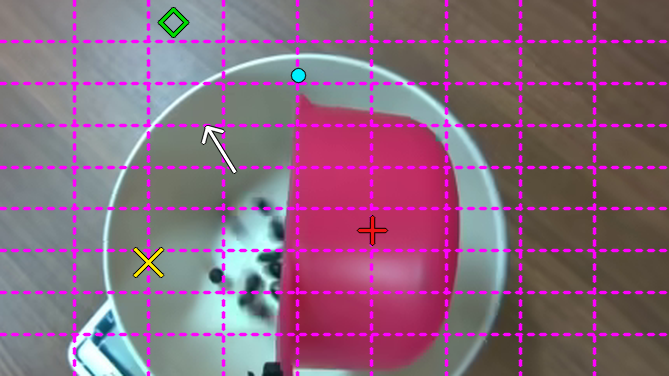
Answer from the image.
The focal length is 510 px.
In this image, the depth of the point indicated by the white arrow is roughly 25 cm.
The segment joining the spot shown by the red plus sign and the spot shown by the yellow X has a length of 15 cm.
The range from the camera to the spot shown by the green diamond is 36 cm.
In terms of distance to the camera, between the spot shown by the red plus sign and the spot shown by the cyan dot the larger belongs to the spot shown by the cyan dot.
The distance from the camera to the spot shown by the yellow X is 24 cm.
